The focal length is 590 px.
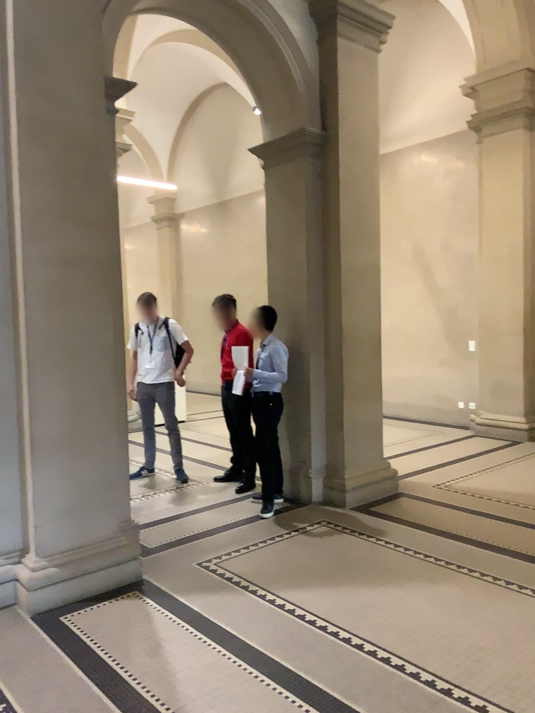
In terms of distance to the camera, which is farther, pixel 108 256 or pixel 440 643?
pixel 108 256

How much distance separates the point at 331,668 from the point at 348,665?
8 cm

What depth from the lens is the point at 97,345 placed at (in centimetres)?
362

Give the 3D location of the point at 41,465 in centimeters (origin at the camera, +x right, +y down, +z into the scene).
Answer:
(-130, 67, 343)

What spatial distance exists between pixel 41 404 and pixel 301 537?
205cm

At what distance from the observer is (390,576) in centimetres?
358

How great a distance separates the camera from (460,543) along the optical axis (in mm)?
4059

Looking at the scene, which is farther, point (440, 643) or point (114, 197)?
point (114, 197)

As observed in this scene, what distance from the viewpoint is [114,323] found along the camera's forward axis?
3.71 metres

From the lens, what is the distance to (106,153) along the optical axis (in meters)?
3.61

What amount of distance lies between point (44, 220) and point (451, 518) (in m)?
3.52

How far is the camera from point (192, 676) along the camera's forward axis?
264cm

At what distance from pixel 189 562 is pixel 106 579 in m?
0.55

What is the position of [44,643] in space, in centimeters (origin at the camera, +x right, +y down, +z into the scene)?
(-110, 146, 294)

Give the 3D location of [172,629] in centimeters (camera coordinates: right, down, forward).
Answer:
(-48, 144, 303)

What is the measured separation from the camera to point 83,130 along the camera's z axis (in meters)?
3.51

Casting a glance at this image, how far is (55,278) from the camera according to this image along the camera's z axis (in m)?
3.43

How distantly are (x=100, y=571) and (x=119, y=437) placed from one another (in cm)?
80

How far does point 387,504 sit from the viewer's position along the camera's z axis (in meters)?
4.92

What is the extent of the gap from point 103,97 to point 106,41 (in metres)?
0.33
